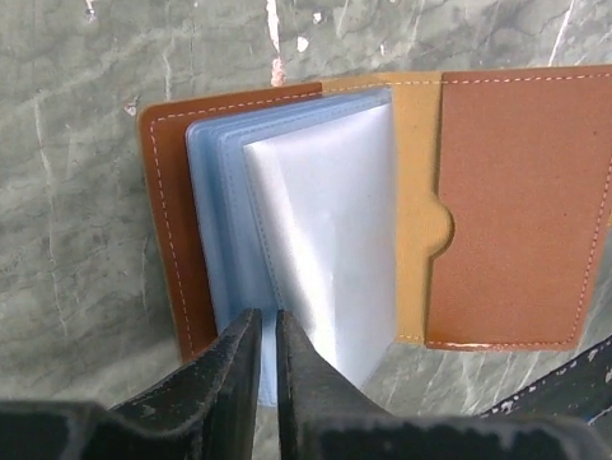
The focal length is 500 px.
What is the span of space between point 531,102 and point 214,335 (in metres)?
0.122

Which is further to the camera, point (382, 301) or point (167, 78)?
point (382, 301)

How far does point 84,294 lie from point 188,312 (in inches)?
1.19

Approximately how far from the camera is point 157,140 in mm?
128

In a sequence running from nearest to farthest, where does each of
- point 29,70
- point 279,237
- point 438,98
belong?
point 29,70 < point 279,237 < point 438,98

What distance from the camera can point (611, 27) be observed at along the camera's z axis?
0.228 meters

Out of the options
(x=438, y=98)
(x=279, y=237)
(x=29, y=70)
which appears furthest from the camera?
(x=438, y=98)

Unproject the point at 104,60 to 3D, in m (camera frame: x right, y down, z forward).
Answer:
(-0.049, -0.041, 0.122)

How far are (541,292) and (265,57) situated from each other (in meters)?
0.126

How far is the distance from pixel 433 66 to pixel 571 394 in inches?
9.93

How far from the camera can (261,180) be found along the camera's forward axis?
0.136m

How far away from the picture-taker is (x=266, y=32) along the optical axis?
5.62 inches

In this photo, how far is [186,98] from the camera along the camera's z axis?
13.3cm

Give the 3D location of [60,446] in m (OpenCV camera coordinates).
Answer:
(-0.016, 0.014, 0.031)

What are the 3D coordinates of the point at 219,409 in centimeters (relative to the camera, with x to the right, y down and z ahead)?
(-1.4, 2.8, 7.6)

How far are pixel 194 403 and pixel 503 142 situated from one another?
0.130 meters

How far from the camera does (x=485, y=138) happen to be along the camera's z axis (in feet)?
0.535

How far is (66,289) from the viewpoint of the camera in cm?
13.2

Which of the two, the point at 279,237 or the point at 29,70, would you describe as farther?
the point at 279,237

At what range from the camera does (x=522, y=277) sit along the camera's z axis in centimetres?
17.9

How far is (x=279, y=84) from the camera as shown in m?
0.149

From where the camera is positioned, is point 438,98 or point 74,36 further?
point 438,98

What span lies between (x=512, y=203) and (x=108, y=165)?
127mm
